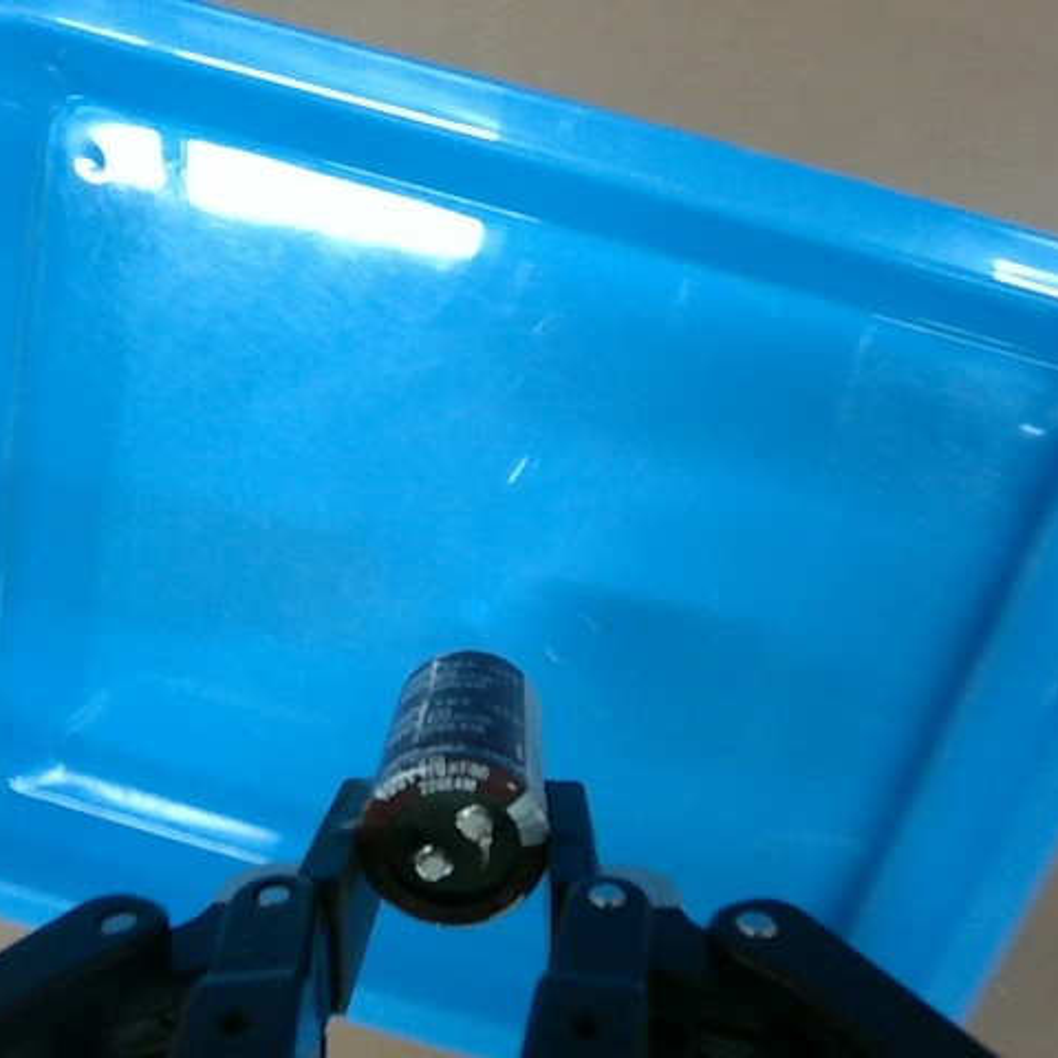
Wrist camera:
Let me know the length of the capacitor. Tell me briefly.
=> About 1.9 inches.
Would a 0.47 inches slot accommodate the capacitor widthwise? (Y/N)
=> N
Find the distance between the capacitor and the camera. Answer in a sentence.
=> Its depth is about 5.2 inches.
